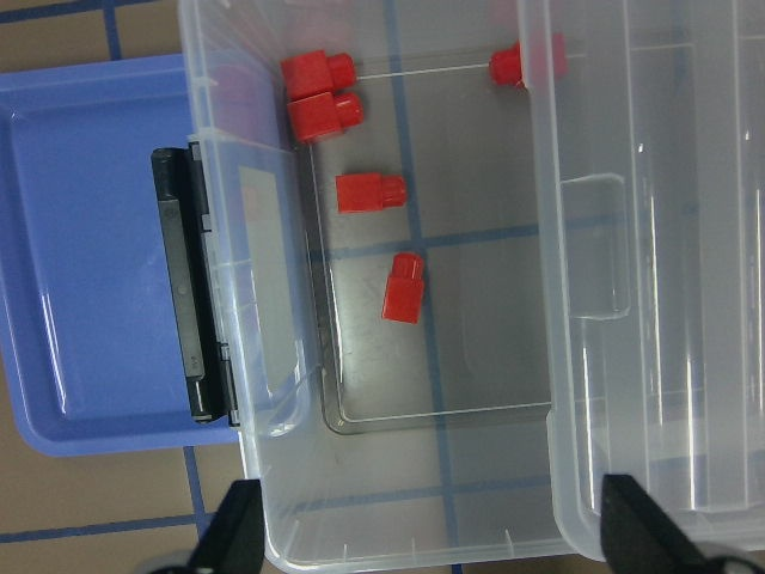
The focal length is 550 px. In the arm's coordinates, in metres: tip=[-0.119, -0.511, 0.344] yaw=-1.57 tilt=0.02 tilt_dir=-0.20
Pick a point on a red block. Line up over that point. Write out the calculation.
Red block: at (404, 289)
Spot straight below the gripper: (401, 323)
Offset right in the picture: about 0.003 m
Offset up in the picture: about 0.028 m
Picture right, in the arm's axes = (cos(yaw), sin(yaw)) = (cos(-1.57), sin(-1.57)) = (0.001, -1.000)
Picture up, in the arm's axes = (-sin(yaw), cos(yaw)) = (1.000, 0.001)
Move = offset right * picture right + offset up * picture up = 0.003 * (0.001, -1.000) + 0.028 * (1.000, 0.001) = (0.028, -0.003) m
New position = tip + move = (-0.119, -0.511) + (0.028, -0.003) = (-0.091, -0.514) m
Length of the move = sqrt(0.028^2 + (-0.003)^2) = 0.028 m
Lined up before moving (within 0.02 m)? 0.028 >= 0.02, so no
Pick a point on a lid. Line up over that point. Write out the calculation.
Lid: at (89, 334)
Spot straight below the gripper: (401, 323)
Offset right in the picture: about -0.284 m
Offset up in the picture: about -0.009 m
Picture right, in the arm's axes = (cos(yaw), sin(yaw)) = (cos(-1.57), sin(-1.57)) = (0.001, -1.000)
Picture up, in the arm's axes = (-sin(yaw), cos(yaw)) = (1.000, 0.001)
Move = offset right * picture right + offset up * picture up = -0.284 * (0.001, -1.000) + (-0.009) * (1.000, 0.001) = (-0.009, 0.284) m
New position = tip + move = (-0.119, -0.511) + (-0.009, 0.284) = (-0.128, -0.227) m
Length of the move = sqrt((-0.009)^2 + 0.284^2) = 0.284 m
Lined up before moving (within 0.02 m)? 0.284 >= 0.02, so no
